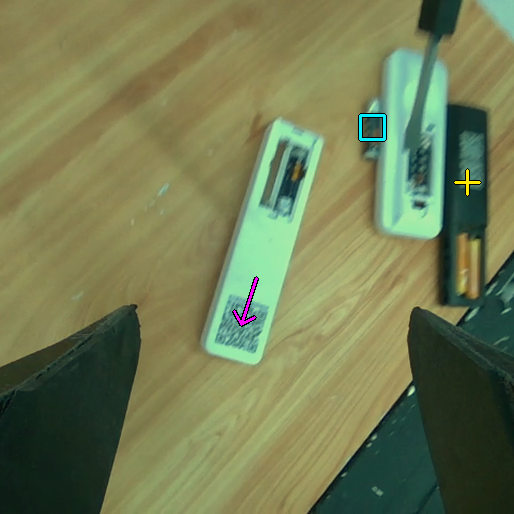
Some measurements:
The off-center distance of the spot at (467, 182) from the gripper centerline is 14 centimeters to the right.
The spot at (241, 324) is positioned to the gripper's left.
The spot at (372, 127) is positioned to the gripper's right.
